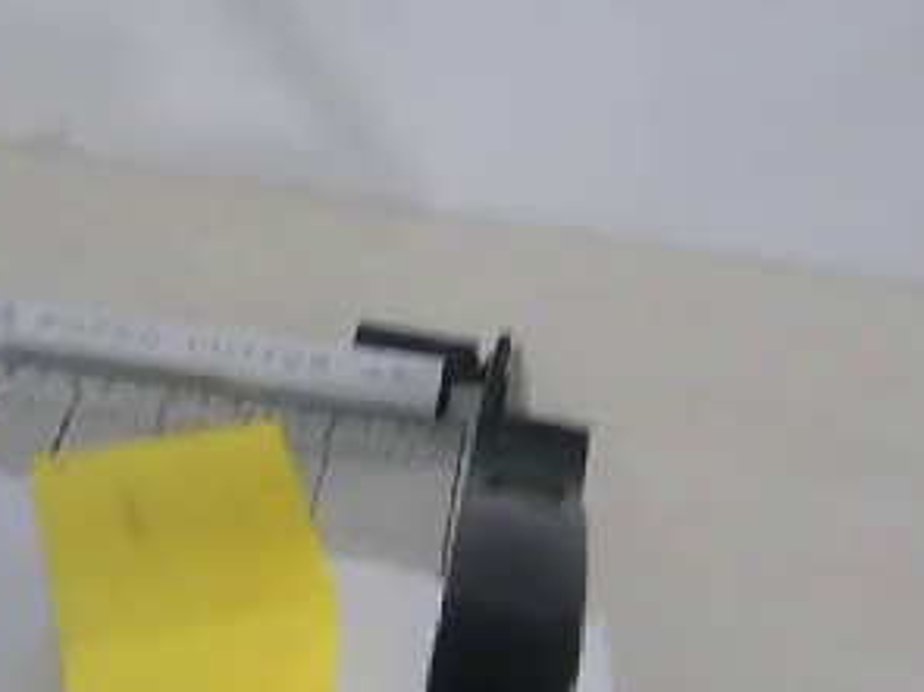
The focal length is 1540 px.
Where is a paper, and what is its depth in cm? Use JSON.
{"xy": [186, 565], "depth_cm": 35.3}
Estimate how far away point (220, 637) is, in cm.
34.4
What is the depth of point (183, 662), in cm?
34.5
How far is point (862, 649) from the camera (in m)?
0.481
